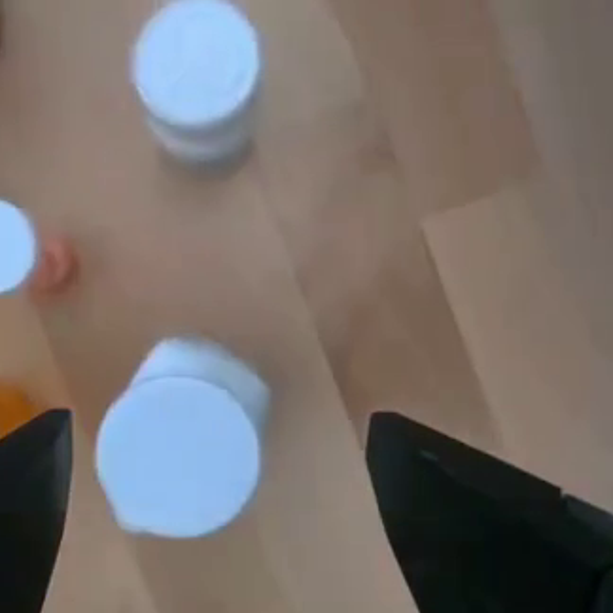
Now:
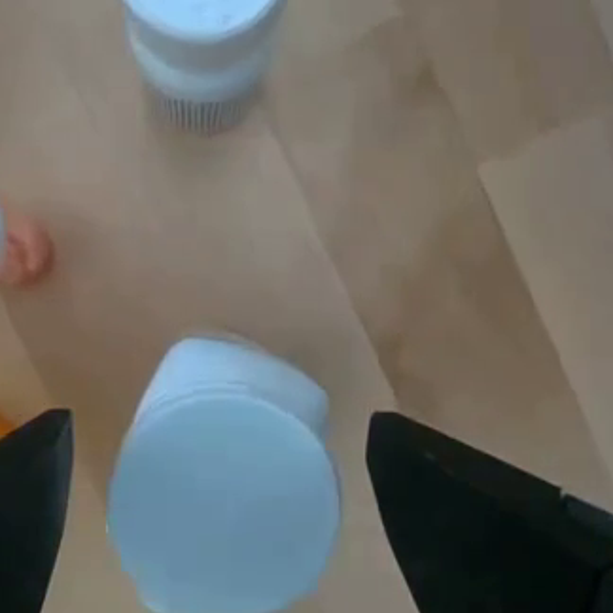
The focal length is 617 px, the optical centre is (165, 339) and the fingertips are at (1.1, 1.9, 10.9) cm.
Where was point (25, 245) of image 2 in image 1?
[56, 259]
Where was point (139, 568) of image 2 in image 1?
[118, 494]
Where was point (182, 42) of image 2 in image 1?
[179, 124]
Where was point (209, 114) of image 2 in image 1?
[205, 168]
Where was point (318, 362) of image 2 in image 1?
[278, 363]
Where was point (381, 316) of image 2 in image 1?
[334, 330]
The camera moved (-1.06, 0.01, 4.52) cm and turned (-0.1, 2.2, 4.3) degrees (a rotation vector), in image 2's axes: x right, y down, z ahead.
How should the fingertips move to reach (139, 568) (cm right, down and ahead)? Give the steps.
Same point in image 1: (118, 494)
Lens distortion: small
Without the rotation = (118, 494) rotated by (0.1, -2.2, -4.3) degrees = (106, 497)
Disparity in y = 497 - 568 = -71 px
Pixels from centre = 497 - 339 = 158 px
Depth = (focal length * move down - pixels from centre * move ahead) / disparity = (617 * 0.01 - 158 * 4.52) / (-71) = (6.17 - 714.16) / (-71) = -707.99 / (-71) = 10.0 cm
Right of the camera = (x - centre x) * depth / focal length = (139 - 165) * 10.0 / 617 = -0.4 cm
Down from the camera = (y - centre y) * depth / focal length = (568 - 339) * 10.0 / 617 = 3.7 cm
From the fingertips = (right, down, depth) - fingertips = (-0.4, 3.7, 10.0) - (1.1, 1.9, 10.9) = (-1.5, 1.8, -0.9) cm
Would closing now pinch that exact spot? maybe
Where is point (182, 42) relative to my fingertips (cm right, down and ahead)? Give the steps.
Same point in image 1: (179, 124)
Lens distortion: small
Without the rotation = (179, 124) rotated by (0.1, -2.2, -4.3) degrees = (139, 123)
Disparity in y = 123 - 42 = 81 px
Pixels from centre = 123 - 339 = -216 px
Depth = (focal length * move down - pixels from centre * move ahead) / disparity = (617 * 0.01 - (-216) * 4.52) / 81 = (6.17 - (-976.32)) / 81 = 982.49 / 81 = 12.1 cm
Right of the camera = (x - centre x) * depth / focal length = (182 - 165) * 12.1 / 617 = 0.3 cm
Down from the camera = (y - centre y) * depth / focal length = (42 - 339) * 12.1 / 617 = -5.8 cm
From the fingertips = (right, down, depth) - fingertips = (0.3, -5.8, 12.1) - (1.1, 1.9, 10.9) = (-0.8, -7.7, 1.2) cm
Would closing now pinch that exact spot? no
